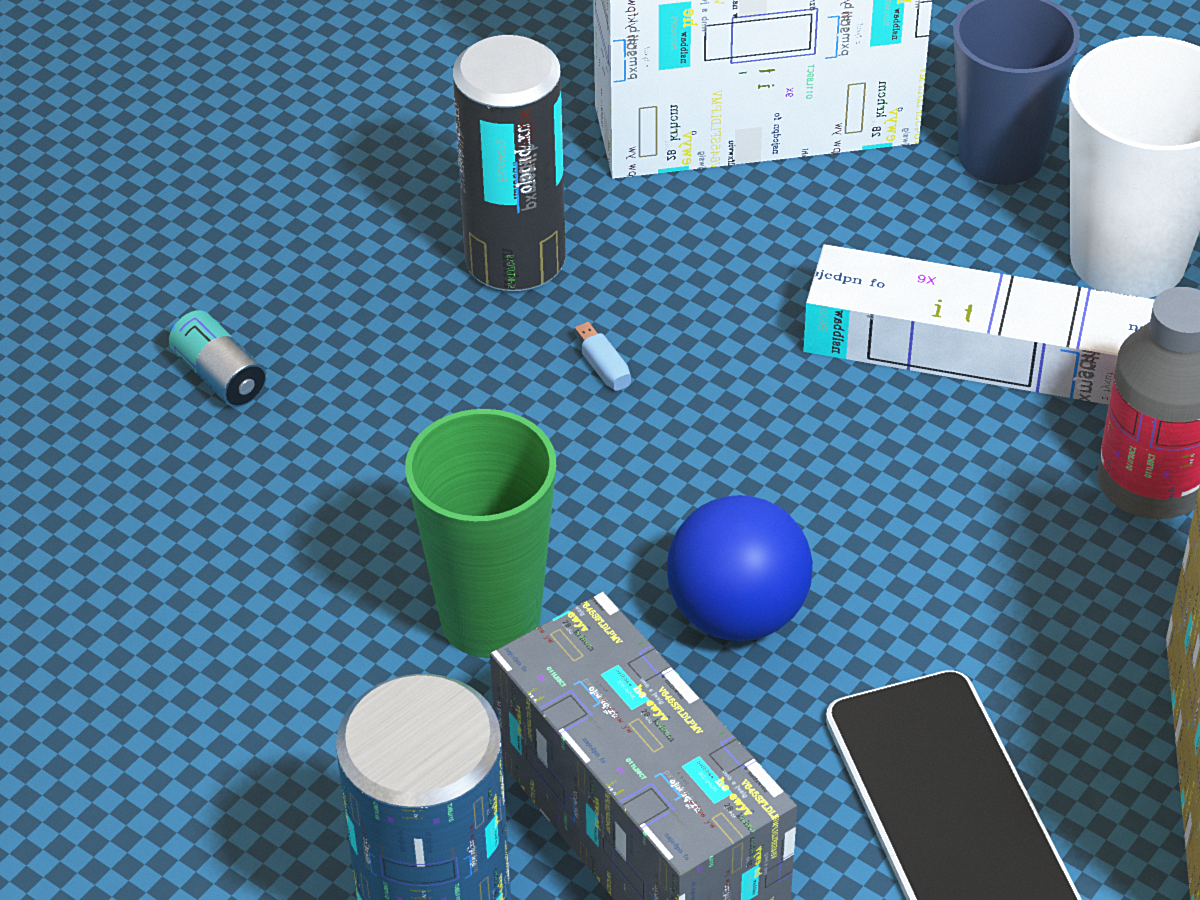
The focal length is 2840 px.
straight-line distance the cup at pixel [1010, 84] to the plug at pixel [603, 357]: 0.8 ft.
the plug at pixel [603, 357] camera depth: 4.7 ft.
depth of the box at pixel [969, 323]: 4.6 ft.
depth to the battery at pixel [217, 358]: 4.6 ft.
